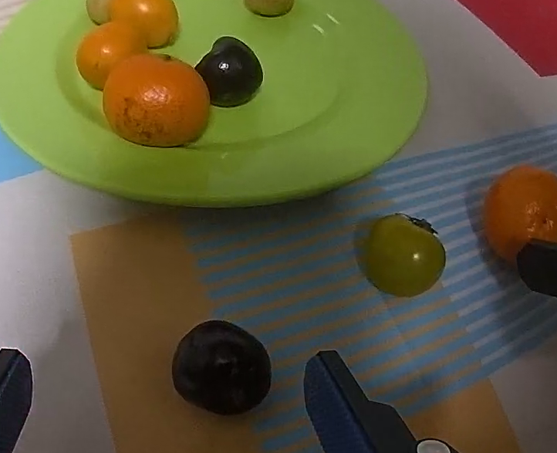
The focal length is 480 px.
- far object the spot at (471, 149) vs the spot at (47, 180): The spot at (471, 149)
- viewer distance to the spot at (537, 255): 14.5 centimeters
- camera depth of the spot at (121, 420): 12.8 centimeters
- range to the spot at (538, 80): 27.7 centimeters
